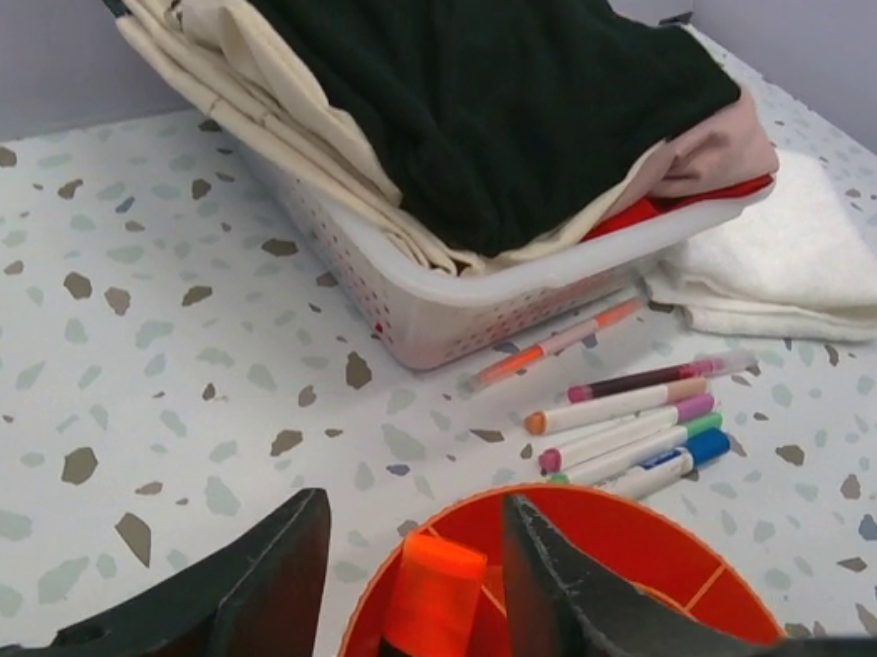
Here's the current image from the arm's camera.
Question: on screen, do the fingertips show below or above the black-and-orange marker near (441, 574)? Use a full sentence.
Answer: In the frame, the fingertips are above the black-and-orange marker near (441, 574).

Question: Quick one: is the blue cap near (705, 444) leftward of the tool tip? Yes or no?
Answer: no

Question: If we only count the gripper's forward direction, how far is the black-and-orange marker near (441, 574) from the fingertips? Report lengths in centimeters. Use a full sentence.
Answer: The remaining forward travel before the fingers are even with the black-and-orange marker near (441, 574) is 0.7 cm.

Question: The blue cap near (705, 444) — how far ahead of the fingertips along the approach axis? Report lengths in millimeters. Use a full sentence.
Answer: For the fingertips to be even with the blue cap near (705, 444), the arm must advance 141 mm.

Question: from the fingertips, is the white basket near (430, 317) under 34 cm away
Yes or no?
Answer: yes

